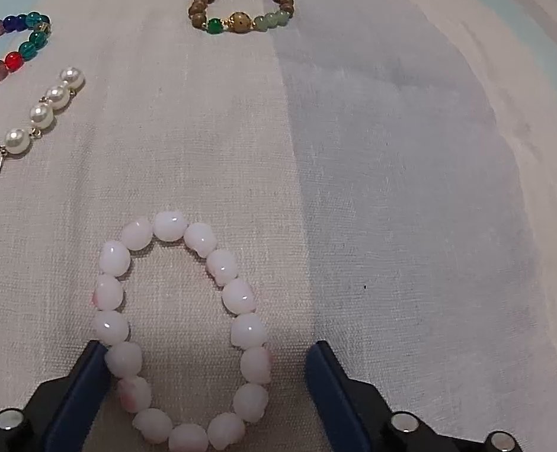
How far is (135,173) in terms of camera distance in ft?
0.407

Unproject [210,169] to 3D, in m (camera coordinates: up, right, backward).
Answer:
(0.021, -0.024, -0.131)

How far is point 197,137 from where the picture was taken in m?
0.136

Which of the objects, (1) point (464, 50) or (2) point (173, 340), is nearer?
(2) point (173, 340)

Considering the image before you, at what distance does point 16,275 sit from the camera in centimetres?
9.9

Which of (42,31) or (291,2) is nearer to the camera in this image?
(42,31)

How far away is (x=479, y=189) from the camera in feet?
0.527

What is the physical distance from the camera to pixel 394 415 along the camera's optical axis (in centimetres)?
7.6

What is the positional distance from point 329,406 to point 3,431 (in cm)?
8.0

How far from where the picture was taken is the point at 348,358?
0.112m

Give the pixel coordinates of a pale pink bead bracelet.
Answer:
[181, 330]

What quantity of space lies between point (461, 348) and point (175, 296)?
0.108 meters

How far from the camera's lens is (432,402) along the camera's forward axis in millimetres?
112

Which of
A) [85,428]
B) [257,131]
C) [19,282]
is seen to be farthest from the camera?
[257,131]

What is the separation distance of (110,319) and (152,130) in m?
0.075

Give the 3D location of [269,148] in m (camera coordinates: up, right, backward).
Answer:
(0.030, -0.003, -0.141)

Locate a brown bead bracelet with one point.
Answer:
(240, 5)

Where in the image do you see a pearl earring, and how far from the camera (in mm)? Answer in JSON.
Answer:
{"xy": [41, 114], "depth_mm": 125}

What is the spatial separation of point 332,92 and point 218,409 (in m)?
0.141

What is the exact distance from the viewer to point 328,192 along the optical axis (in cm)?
13.8
